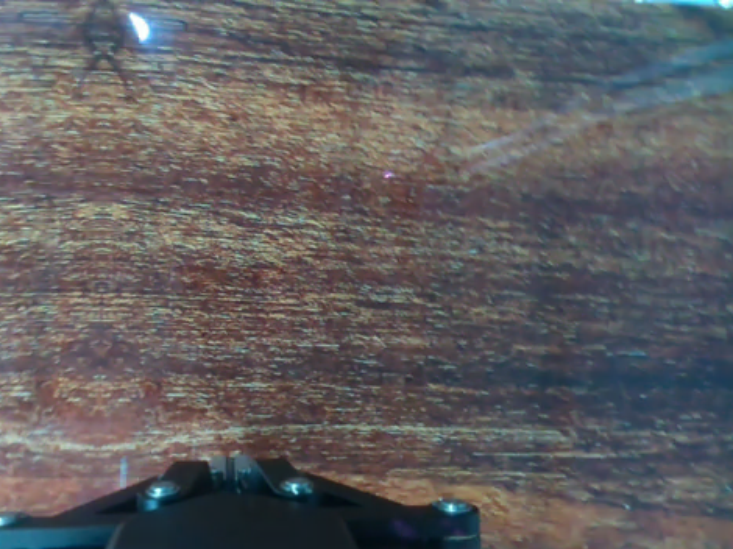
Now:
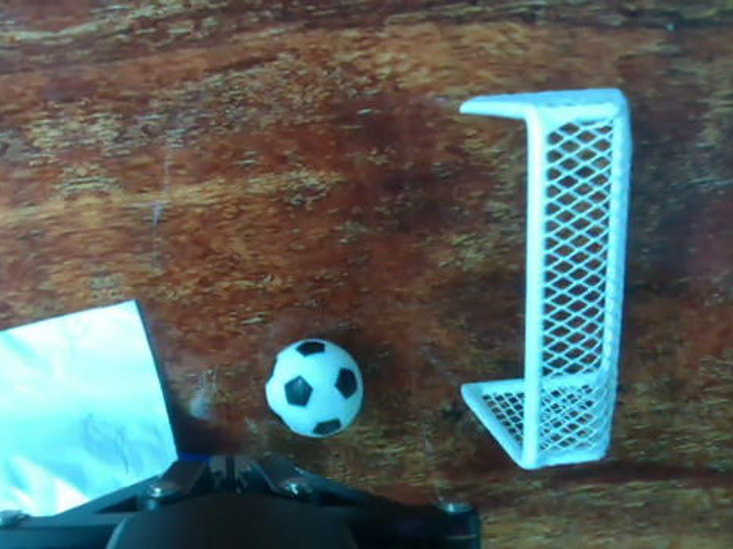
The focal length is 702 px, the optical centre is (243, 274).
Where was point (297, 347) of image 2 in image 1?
out of view
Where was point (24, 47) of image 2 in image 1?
[65, 457]
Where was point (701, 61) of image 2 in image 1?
[652, 536]
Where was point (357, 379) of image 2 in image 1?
out of view
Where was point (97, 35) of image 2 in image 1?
[133, 453]
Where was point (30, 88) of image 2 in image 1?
[62, 492]
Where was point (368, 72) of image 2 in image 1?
hidden
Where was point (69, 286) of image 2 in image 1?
out of view
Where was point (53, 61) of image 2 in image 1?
[89, 472]
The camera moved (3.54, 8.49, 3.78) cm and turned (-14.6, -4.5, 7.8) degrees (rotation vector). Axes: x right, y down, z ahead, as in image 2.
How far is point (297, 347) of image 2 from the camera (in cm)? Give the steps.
Match in image 1: out of view, so can't triangulate
Depth ~ 25.9 cm
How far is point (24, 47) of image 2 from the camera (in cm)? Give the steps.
Match in image 1: (65, 457)
Lens distortion: small
With the camera's turn undone = (65, 457) rotated by (14.6, 4.5, -7.8) degrees = (141, 291)
Shift in y = 291 - 47 = 244 px
Pixels from centre = 291 - 274 = 17 px
Depth = (focal length * move down - pixels from centre * move ahead) / shift = (702 * 8.49 - 17 * 3.78) / 244 = (5959.98 - 64.26) / 244 = 5895.72 / 244 = 24.2 cm
